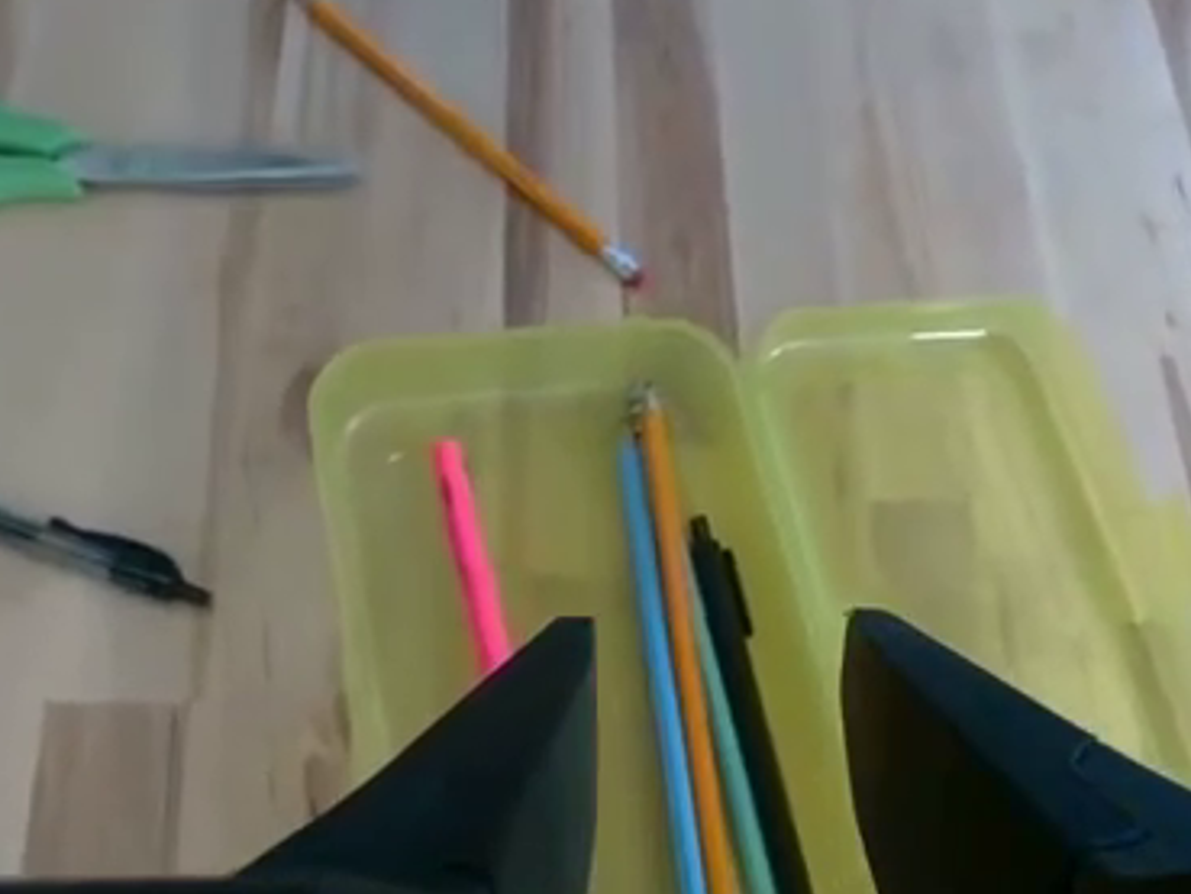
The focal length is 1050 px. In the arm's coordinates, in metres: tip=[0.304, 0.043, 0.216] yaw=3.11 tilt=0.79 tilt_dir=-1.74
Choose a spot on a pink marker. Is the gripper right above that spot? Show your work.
Pink marker: pixel (466, 553)
Spot straight below the gripper: (552, 841)
Offset right in the picture ~ -0.031 m
Offset up in the picture ~ 0.084 m
Picture right, in the arm's axes = (cos(yaw), sin(yaw)) = (cos(3.11), sin(3.11)) = (-1.000, 0.032)
Picture up, in the arm's axes = (-sin(yaw), cos(yaw)) = (-0.032, -1.000)
Move = offset right * picture right + offset up * picture up = -0.031 * (-1.000, 0.032) + 0.084 * (-0.032, -1.000) = (0.028, -0.085) m
Goal = tip + move = (0.304, 0.043) + (0.028, -0.085) = (0.332, -0.042) m
Distance to move = sqrt(0.028**2 + (-0.085)**2) = 0.089 m
Lined up (within 0.02 m)? 0.089 >= 0.02, so no
